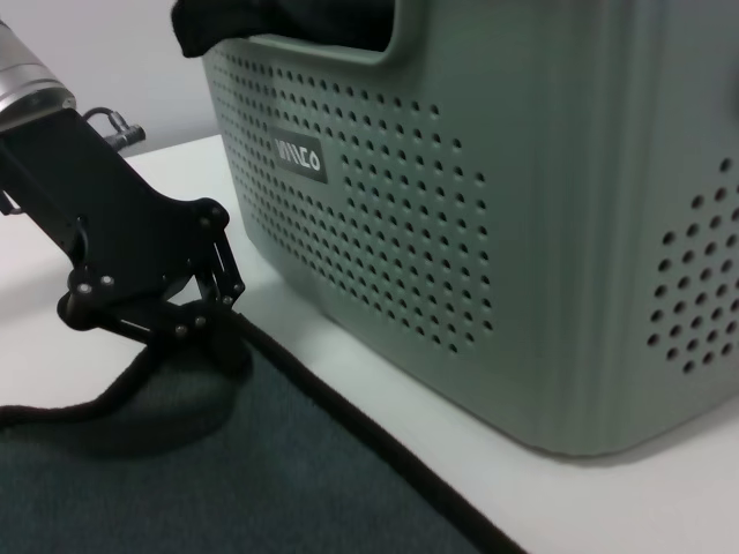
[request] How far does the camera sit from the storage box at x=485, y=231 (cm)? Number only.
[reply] 29.0
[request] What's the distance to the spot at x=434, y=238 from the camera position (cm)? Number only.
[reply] 31.5
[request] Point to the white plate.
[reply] Not in view.
